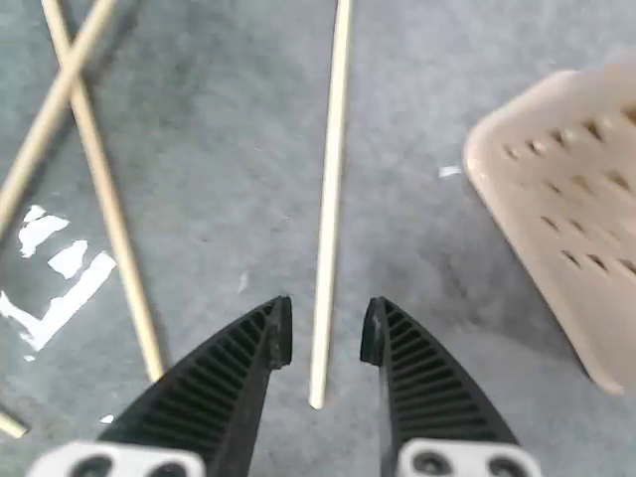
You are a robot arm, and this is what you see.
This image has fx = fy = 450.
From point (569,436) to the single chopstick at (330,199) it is 0.164 m.
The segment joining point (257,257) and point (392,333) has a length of 0.096 m.
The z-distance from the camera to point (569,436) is 0.218 m.
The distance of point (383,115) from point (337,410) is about 0.136 m.
